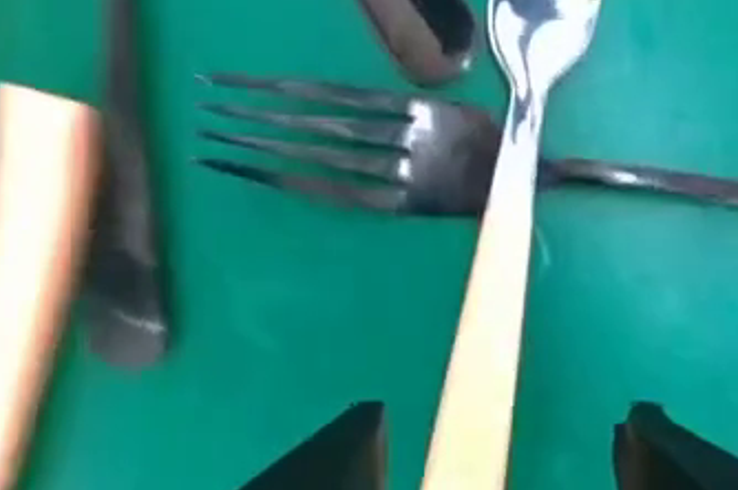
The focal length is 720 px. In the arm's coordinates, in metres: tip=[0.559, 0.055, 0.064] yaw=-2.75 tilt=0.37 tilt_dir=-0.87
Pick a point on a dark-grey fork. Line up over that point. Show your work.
Dark-grey fork: pixel (646, 175)
Where the gripper would land: (503, 400)
Gap right in the picture ~ 0.031 m
Gap up in the picture ~ 0.048 m
Picture right, in the arm's axes = (cos(yaw), sin(yaw)) = (cos(-2.75), sin(-2.75)) = (-0.924, -0.382)
Picture up, in the arm's axes = (-sin(yaw), cos(yaw)) = (0.382, -0.924)
Move = gap right * picture right + gap up * picture up = 0.031 * (-0.924, -0.382) + 0.048 * (0.382, -0.924) = (-0.010, -0.056) m
Target = tip + move = (0.559, 0.055) + (-0.010, -0.056) = (0.549, -0.001) m
Distance to move = sqrt((-0.010)**2 + (-0.056)**2) = 0.057 m
Already lined up (within 0.02 m)? 0.057 >= 0.02, so no
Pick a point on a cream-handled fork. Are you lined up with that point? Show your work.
Cream-handled fork: pixel (478, 290)
Where the gripper would land: (503, 400)
Gap right in the picture ~ -0.006 m
Gap up in the picture ~ 0.023 m
Picture right, in the arm's axes = (cos(yaw), sin(yaw)) = (cos(-2.75), sin(-2.75)) = (-0.924, -0.382)
Picture up, in the arm's axes = (-sin(yaw), cos(yaw)) = (0.382, -0.924)
Move = gap right * picture right + gap up * picture up = -0.006 * (-0.924, -0.382) + 0.023 * (0.382, -0.924) = (0.014, -0.019) m
Target = tip + move = (0.559, 0.055) + (0.014, -0.019) = (0.573, 0.036) m
Distance to move = sqrt(0.014**2 + (-0.019)**2) = 0.024 m
Lined up (within 0.02 m)? 0.024 >= 0.02, so no
